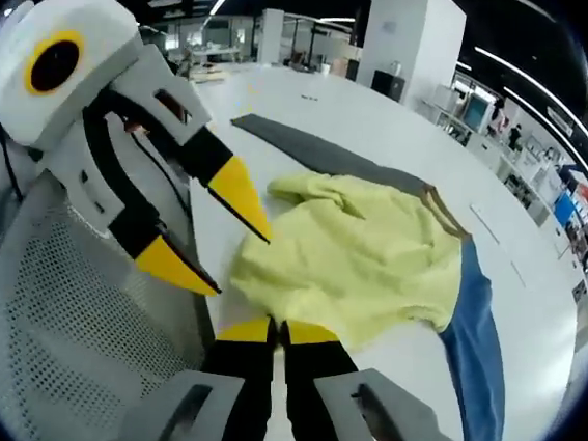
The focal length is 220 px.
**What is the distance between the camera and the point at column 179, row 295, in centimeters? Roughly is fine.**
20cm

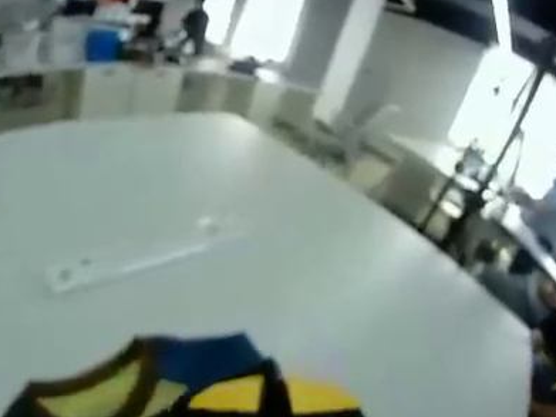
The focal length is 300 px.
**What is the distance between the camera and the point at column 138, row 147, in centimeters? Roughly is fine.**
63cm

